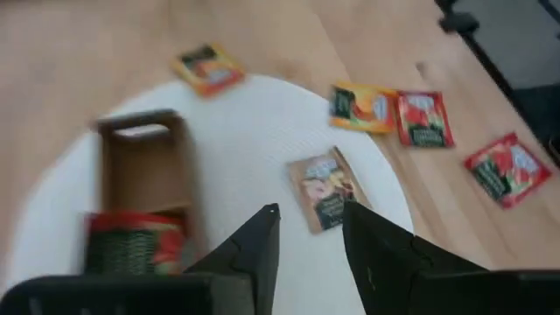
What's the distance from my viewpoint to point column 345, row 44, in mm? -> Close to 372 millimetres.
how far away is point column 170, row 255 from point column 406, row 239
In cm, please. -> About 19 centimetres.
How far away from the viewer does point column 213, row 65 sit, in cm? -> Its depth is about 34 centimetres.
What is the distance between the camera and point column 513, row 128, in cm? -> It's roughly 34 centimetres from the lens.
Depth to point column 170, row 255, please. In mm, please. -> Estimated at 213 millimetres.
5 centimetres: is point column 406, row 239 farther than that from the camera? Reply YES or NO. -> YES.
